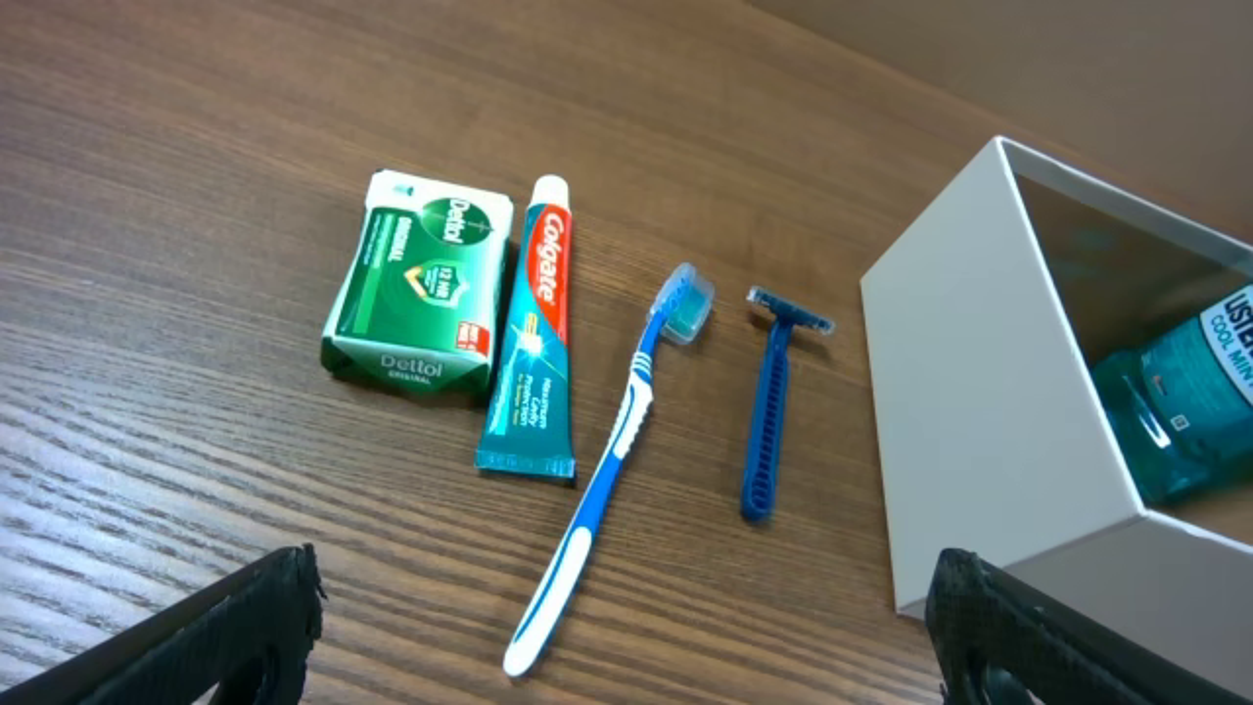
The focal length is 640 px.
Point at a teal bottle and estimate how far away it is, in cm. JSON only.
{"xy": [1171, 384], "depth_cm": 30.6}
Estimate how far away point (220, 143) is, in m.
0.266
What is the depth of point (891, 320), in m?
0.309
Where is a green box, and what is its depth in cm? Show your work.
Location: (412, 322)
Opposite edges: (348, 271), (498, 299)
Apparent size = √((498 - 348)² + (299 - 271)²) = 153 px
True size ≈ 5.2 cm
Distance from the camera = focal length · true size / apparent size = 640 · 5.2 / 153 = 21.8 cm
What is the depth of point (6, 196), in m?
0.221
